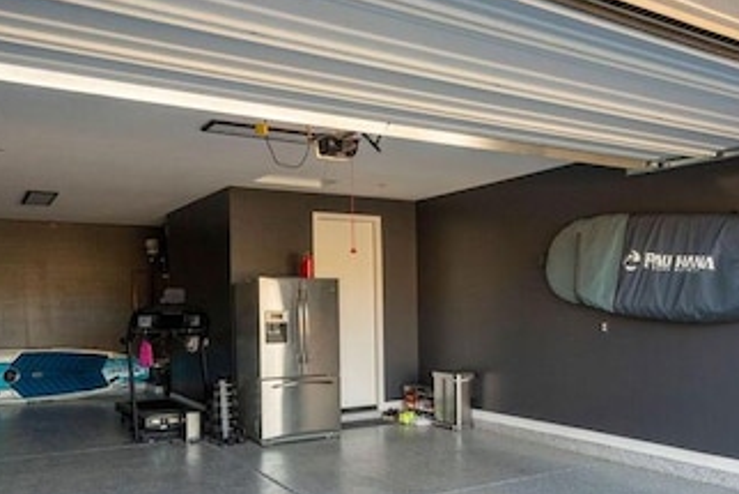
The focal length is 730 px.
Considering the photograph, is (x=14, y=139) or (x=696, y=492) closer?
(x=696, y=492)

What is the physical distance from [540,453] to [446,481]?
1.20 meters

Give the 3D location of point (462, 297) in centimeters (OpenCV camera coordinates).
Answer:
(101, 55, 774)

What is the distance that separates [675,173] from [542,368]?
7.16 feet

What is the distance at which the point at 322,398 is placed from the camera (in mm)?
7246

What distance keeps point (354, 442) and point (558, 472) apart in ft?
7.28

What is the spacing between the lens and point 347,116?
408 cm

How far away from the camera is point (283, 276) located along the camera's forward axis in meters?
7.60

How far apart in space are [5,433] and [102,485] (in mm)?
3070

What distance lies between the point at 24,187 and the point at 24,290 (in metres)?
3.61

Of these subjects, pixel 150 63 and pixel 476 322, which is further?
pixel 476 322

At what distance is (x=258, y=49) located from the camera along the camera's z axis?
10.4 ft

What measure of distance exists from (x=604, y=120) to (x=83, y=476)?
4687mm

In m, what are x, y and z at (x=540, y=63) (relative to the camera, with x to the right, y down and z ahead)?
(0.75, -0.79, 3.17)

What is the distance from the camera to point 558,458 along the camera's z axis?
5876 mm

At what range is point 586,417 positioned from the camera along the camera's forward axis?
6010 mm

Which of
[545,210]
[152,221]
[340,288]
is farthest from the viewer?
[152,221]

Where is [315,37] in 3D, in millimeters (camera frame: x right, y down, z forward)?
(-188, -801, 2993)

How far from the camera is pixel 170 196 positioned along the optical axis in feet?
27.8

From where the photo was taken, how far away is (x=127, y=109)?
184 inches

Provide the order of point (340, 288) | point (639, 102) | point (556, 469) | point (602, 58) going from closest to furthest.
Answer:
point (602, 58)
point (639, 102)
point (556, 469)
point (340, 288)

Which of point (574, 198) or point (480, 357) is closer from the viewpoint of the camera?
point (574, 198)

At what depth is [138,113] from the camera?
15.7 feet
